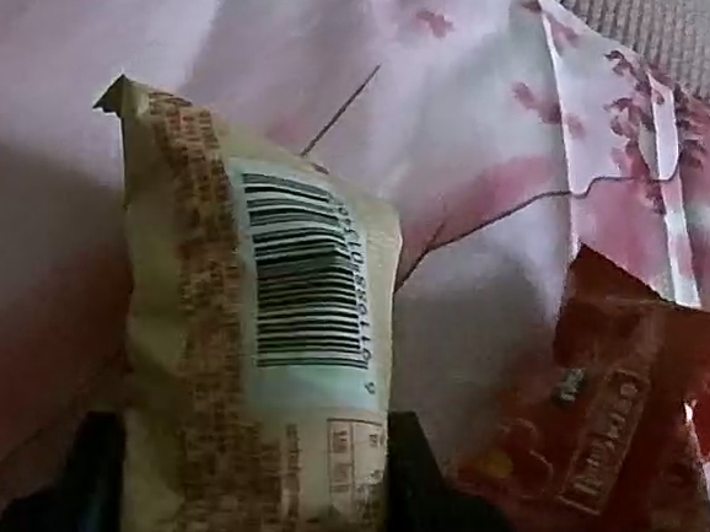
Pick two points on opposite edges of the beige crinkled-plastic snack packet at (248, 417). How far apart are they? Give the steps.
Actual size ≈ 3.7 cm
Edge pixels: (125, 414), (384, 421)
Size in the image = √((384 − 125)² + (421 − 414)²) = 259 px
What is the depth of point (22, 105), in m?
0.148
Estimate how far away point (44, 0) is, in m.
0.160
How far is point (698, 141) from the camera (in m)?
0.251
